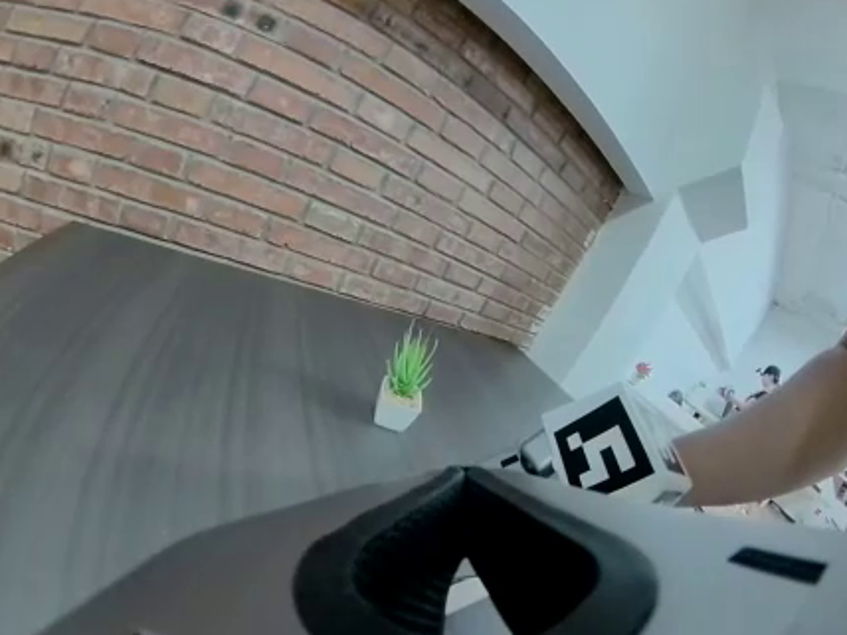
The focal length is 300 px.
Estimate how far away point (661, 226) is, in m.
0.85
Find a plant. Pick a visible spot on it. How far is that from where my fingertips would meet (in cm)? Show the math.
Where the fingertips would meet: pixel (478, 456), depth ≈ 11.0 cm
Plant: pixel (414, 351), depth ≈ 36.2 cm
Forward = object depth - fingertip depth = 36.2 - 11.0 = 25.2 cm
Right of the fingertips ≈ -6.1 cm
Down from the fingertips ≈ -1.4 cm
Total distance = √(forward² + right² + down²) = √(25.2² + (-6.1)² + (-1.4)²) = 26.0 cm
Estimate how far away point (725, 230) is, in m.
0.92
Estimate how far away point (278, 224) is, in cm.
53.1
